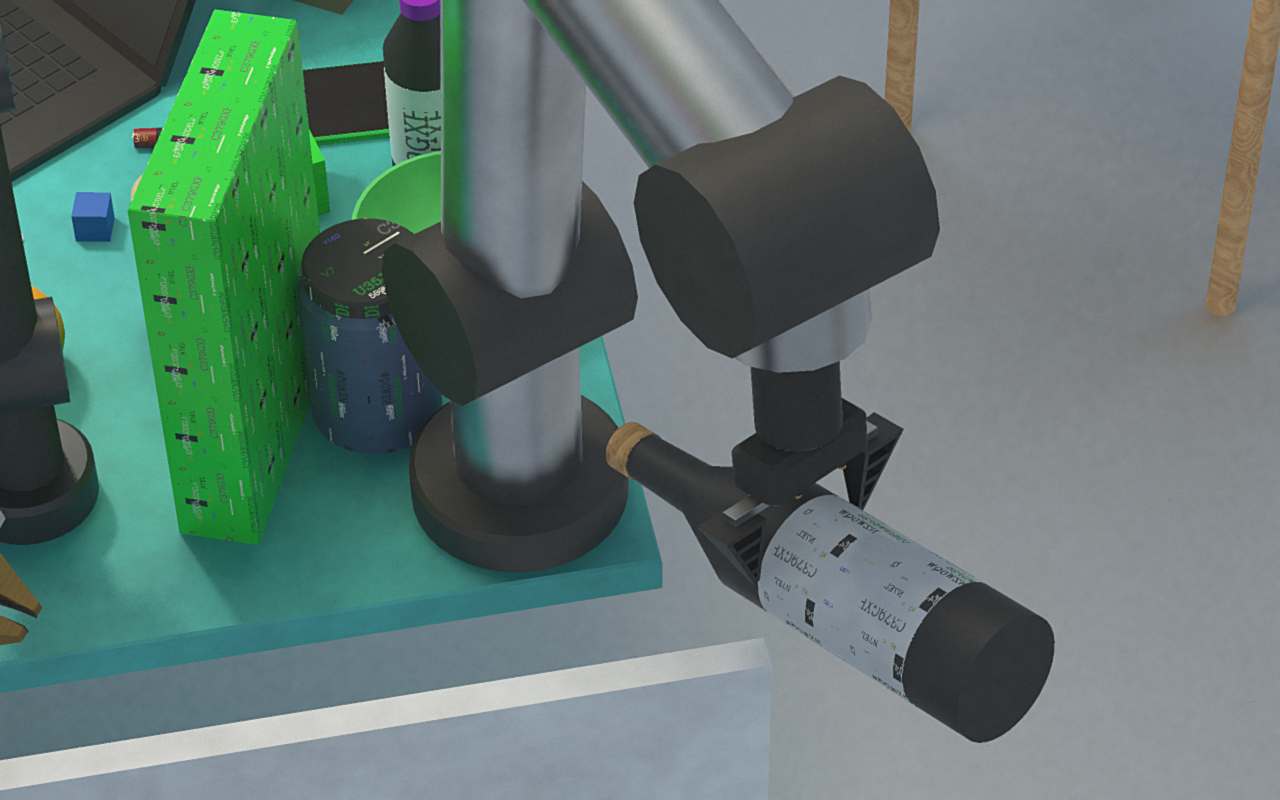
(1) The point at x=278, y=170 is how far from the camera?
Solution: around 2.18 m
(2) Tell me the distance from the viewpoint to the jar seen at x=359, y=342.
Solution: around 2.24 m
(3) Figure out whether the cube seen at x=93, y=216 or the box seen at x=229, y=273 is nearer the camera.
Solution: the box
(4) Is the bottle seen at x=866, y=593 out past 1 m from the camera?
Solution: yes
